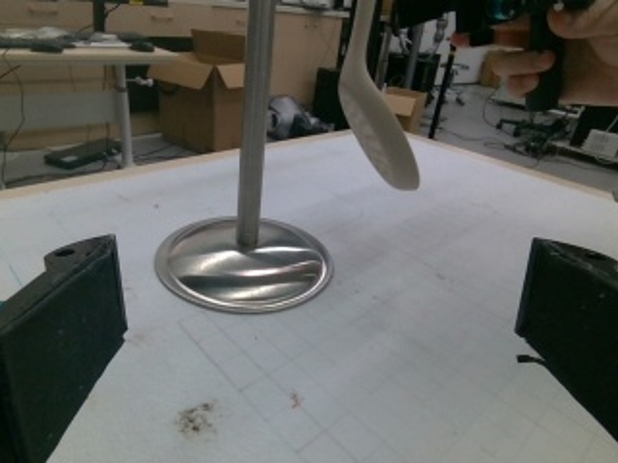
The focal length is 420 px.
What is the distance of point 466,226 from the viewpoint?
1.554ft

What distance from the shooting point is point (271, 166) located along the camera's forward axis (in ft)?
1.888

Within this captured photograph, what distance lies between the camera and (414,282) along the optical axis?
361 millimetres

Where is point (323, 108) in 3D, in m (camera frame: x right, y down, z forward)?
(0.106, -0.941, 3.234)

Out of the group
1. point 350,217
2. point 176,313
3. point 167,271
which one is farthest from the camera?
point 350,217

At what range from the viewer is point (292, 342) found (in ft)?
0.911

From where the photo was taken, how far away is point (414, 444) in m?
0.223

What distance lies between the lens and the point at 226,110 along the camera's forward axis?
2265mm

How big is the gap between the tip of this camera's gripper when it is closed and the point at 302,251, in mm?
257

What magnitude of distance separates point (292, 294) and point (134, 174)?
11.62 inches

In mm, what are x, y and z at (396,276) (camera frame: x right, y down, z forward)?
(74, 39, 365)

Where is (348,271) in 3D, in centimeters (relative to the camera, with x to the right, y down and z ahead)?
(3.3, 3.4, 36.4)

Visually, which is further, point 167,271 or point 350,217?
point 350,217

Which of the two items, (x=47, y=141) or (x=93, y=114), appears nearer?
(x=93, y=114)

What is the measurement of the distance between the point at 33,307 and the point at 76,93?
206.1 cm

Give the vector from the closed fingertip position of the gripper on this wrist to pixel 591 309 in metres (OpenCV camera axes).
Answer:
(0.044, 0.005, -0.043)

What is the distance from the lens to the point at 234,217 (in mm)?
415

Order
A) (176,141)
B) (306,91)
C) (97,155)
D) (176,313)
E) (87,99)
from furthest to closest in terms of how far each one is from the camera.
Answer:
(306,91), (176,141), (97,155), (87,99), (176,313)

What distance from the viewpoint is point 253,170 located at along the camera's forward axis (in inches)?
12.49

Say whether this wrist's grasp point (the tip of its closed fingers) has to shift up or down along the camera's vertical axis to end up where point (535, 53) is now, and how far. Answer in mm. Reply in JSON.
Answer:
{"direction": "up", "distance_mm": 141}

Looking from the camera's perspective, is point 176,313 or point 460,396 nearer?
point 460,396

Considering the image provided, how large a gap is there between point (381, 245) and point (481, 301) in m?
0.104

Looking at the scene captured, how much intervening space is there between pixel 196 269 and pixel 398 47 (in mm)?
3727

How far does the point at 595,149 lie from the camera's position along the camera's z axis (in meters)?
3.302

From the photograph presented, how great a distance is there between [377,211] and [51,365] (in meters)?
0.437

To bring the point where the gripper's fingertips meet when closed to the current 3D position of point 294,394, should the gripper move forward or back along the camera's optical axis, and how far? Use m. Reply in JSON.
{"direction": "forward", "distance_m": 0.126}

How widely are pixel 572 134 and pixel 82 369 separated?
4.058 metres
